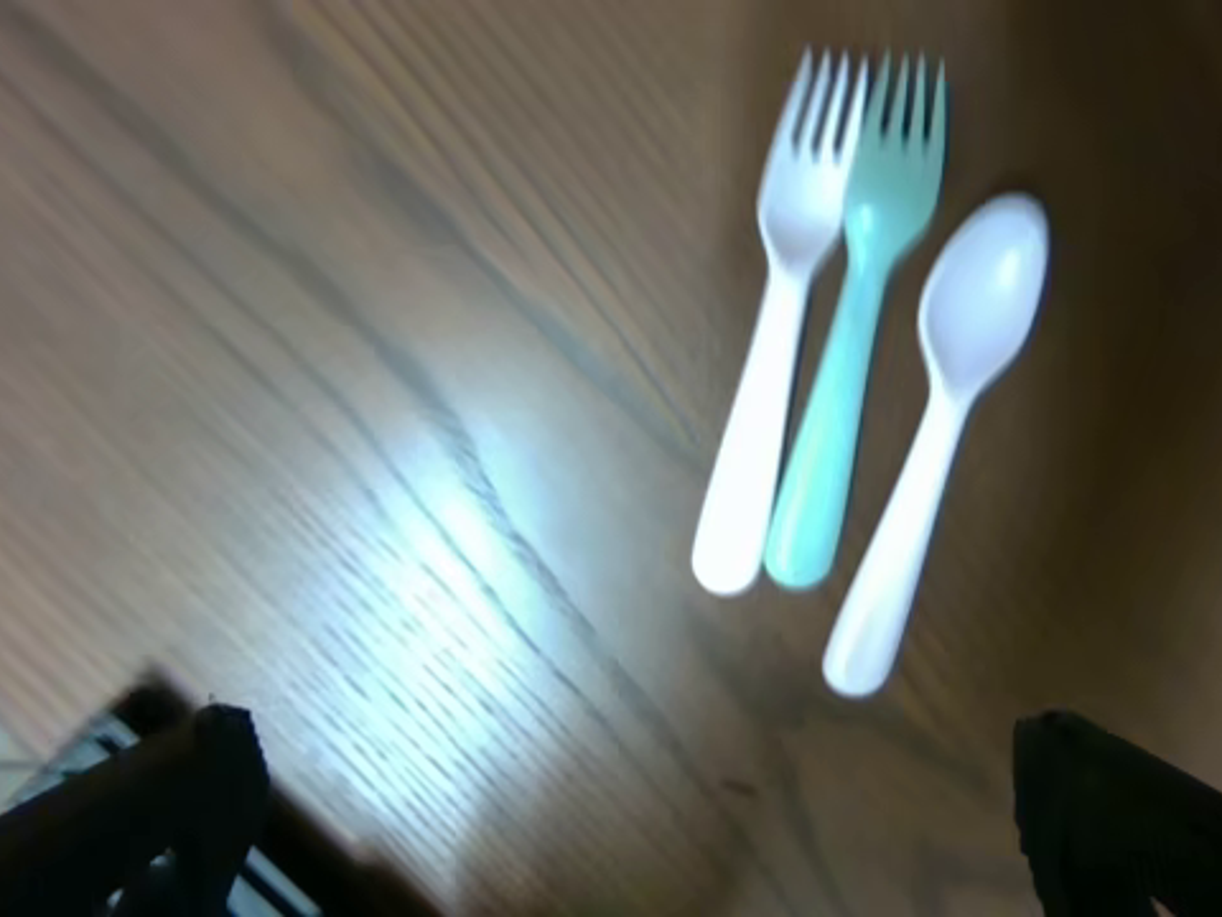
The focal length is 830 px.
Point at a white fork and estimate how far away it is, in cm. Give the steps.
Pixel: (808, 161)
Endpoints: (725, 595), (829, 60)
Size in pixels = √((829 − 725)² + (595 − 60)²) = 545 px
Physical size ≈ 16.4 cm
Distance from the camera = focal length × physical size ÷ size in pixels = 830 × 16.4 ÷ 545 = 25.0 cm
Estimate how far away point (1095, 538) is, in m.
0.262
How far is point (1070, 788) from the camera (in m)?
0.083
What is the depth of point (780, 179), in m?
0.239
